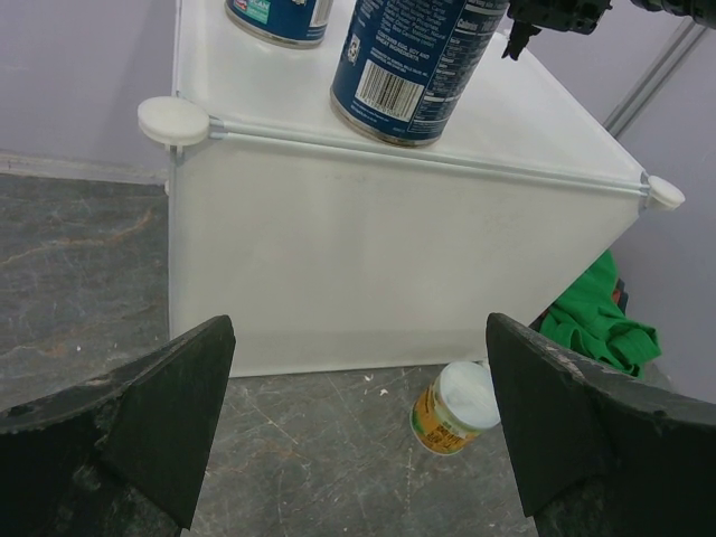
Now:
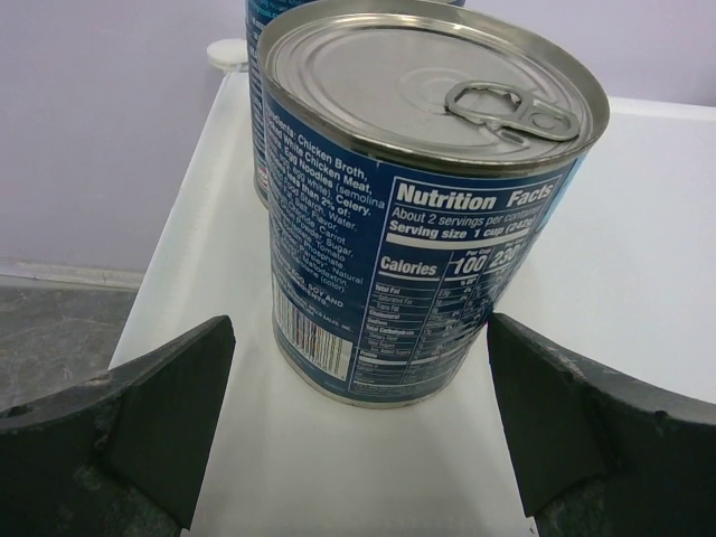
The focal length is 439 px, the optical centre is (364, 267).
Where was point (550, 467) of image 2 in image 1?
on the gripper
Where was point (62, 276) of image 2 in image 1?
out of view
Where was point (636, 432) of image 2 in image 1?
on the gripper
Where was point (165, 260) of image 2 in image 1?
[187, 33]
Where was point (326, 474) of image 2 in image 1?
[307, 118]
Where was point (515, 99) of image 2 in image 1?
out of view
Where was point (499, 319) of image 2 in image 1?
on the gripper
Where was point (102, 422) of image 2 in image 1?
on the gripper
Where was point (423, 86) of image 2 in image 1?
out of view
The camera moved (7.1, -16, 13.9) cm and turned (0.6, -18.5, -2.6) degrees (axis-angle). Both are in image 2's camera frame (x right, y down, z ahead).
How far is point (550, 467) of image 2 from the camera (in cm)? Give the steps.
Same point in image 1: it moves with the camera, so can't triangulate
Depth by eye ≈ 9.8 cm
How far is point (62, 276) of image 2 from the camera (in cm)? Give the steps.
Same point in image 1: out of view, so can't triangulate
Depth by eye ≈ 53.7 cm
